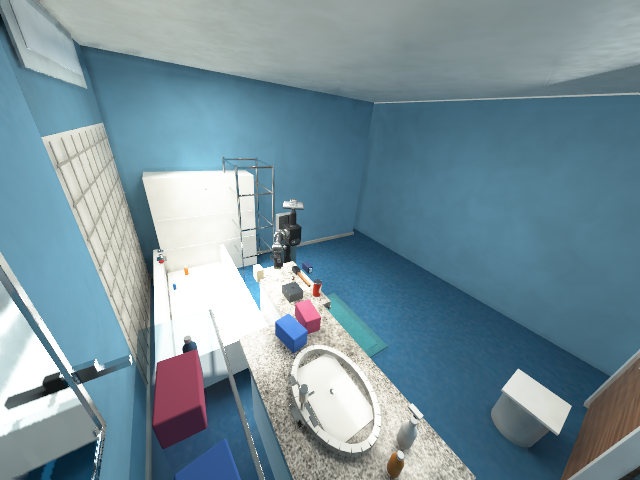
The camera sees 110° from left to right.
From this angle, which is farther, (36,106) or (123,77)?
(123,77)

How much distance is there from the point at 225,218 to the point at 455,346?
3247 mm

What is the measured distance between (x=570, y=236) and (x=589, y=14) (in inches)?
97.58

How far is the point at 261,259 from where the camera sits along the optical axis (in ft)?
12.700

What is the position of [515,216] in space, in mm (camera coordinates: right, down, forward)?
(2456, -295, 2846)

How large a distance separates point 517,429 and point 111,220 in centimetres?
363.3

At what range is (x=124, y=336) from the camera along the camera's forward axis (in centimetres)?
158.5

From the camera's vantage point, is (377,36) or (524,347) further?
(524,347)

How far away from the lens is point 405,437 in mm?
960

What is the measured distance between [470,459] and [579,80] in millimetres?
2931

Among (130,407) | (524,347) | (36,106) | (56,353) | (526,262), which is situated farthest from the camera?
(526,262)

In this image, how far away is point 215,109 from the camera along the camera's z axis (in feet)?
9.240

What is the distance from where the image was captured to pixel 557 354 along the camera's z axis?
2.615 meters

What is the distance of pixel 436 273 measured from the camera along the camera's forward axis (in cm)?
387.8

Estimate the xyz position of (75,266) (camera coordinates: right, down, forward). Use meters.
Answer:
(-1.172, 0.127, 1.086)

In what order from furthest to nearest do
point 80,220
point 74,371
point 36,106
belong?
point 80,220 → point 36,106 → point 74,371

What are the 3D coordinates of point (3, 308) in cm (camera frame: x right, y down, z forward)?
(-77.7, 16.8, 55.6)

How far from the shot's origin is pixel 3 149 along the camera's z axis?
75.7cm

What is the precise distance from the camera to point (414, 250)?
4.162m

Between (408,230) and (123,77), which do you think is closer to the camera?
(123,77)

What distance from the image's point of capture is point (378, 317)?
9.490 feet

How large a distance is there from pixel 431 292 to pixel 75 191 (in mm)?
3924

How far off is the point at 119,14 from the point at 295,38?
1010 mm
